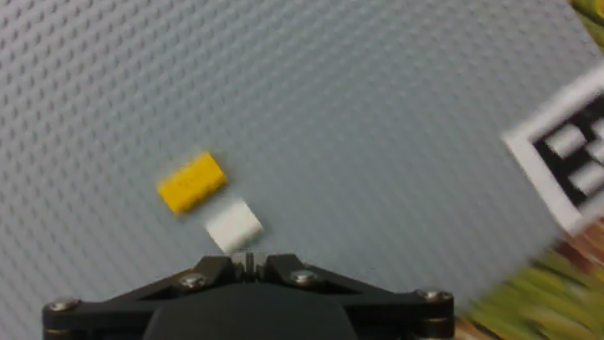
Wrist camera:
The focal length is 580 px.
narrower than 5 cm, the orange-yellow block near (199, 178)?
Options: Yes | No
Yes
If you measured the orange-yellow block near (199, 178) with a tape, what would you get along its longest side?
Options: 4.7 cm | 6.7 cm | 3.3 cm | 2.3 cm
3.3 cm
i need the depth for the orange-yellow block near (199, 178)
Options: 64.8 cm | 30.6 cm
30.6 cm
